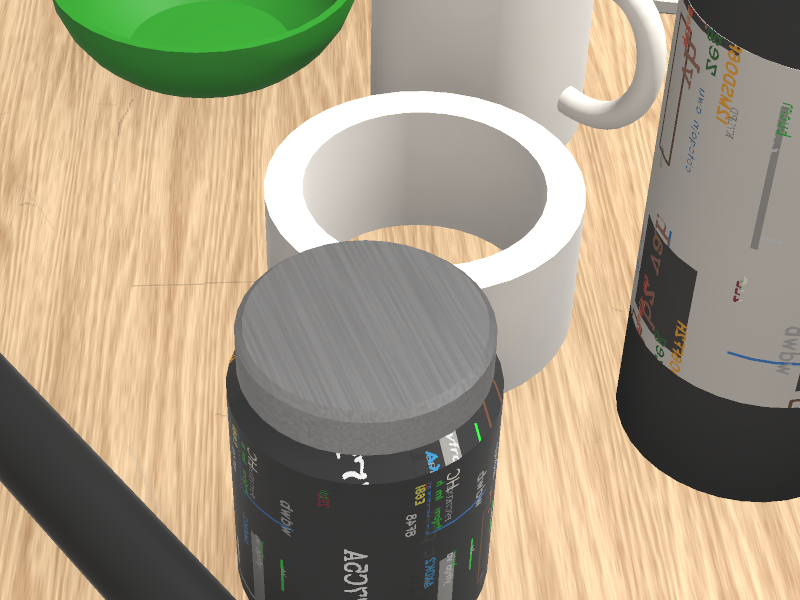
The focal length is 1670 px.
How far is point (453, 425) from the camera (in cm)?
39.2
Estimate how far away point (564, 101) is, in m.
0.590
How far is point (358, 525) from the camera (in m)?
0.401
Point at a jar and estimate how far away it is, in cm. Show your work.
Pixel: (364, 427)
Edge pixels: (228, 419), (500, 419)
Apparent span = 500 - 228 = 272 px
Real span ~ 6.6 cm
Distance = focal length * real span / apparent span = 1670 * 6.6 / 272 = 40.5 cm
